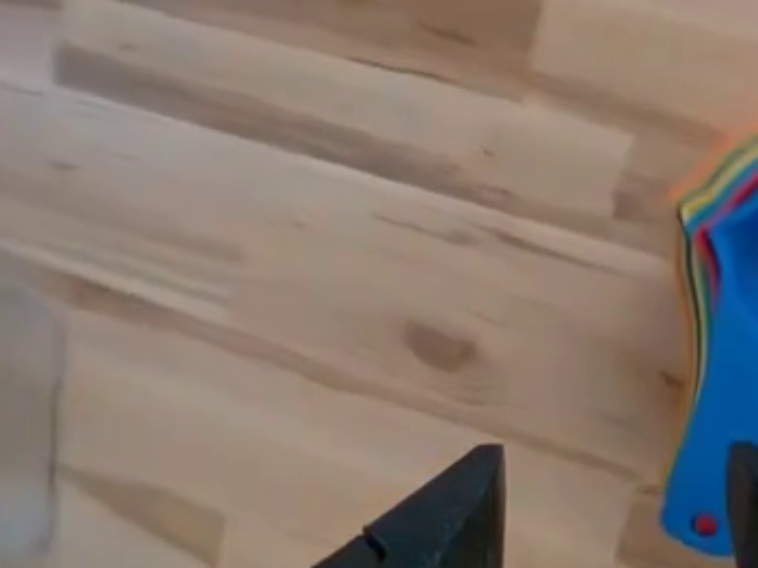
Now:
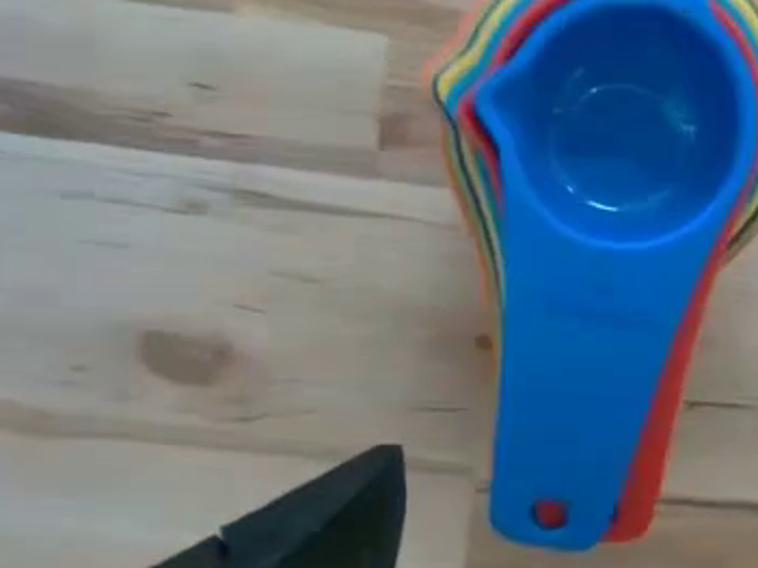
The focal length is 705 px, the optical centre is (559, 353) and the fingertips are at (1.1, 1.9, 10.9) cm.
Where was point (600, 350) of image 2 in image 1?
out of view
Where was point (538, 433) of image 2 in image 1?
[711, 467]
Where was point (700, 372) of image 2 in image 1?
out of view
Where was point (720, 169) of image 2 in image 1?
out of view
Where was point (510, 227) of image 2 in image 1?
[720, 321]
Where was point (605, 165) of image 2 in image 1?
out of view
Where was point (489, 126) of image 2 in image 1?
[716, 250]
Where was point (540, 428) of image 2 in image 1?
[713, 464]
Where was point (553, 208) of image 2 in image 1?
[755, 314]
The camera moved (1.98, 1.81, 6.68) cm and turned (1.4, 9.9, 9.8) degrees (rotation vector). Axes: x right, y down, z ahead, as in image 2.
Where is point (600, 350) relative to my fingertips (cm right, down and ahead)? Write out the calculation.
Same point in image 1: out of view, so can't triangulate
Estimated depth ≈ 15.5 cm
Right of the camera = (x − centre x) × depth / focal length = (600 − 559) × 15.5 / 705 = 0.9 cm
Down from the camera = (y − centre y) × depth / focal length = (350 − 353) × 15.5 / 705 = -0.1 cm
Offset = (right, down, depth) − fingertips = (0.9, -0.1, 15.5) − (1.1, 1.9, 10.9) = (-0.2, -2.0, 4.6) cm
Would closing now pinch that exact spot? no
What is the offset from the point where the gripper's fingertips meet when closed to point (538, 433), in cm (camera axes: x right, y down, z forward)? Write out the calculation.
Same point in image 1: (711, 467)
Lens distortion: small
With the camera's turn undone = (711, 467) rotated by (-1.4, -9.9, -9.8) degrees = (606, 465)
Disparity in x = 606 − 538 = 68 px
Pixels from centre = 606 − 559 = 47 px
Depth = (focal length × move right − pixels from centre × move ahead) / disparity = (705 × 1.98 − 47 × 6.68) / 68 = (1395.9 − 313.96) / 68 = 1081.94 / 68 = 15.9 cm
Right of the camera = (x − centre x) × depth / focal length = (538 − 559) × 15.9 / 705 = -0.5 cm
Down from the camera = (y − centre y) × depth / focal length = (433 − 353) × 15.9 / 705 = 1.8 cm
Offset = (right, down, depth) − fingertips = (-0.5, 1.8, 15.9) − (1.1, 1.9, 10.9) = (-1.6, -0.1, 5.0) cm
Would closing now pinch that exact spot? no
